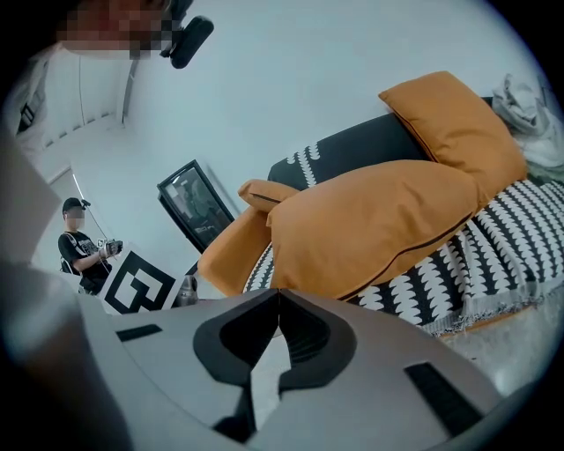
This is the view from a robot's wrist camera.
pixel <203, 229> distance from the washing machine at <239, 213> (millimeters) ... not in view
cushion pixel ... <379, 225>
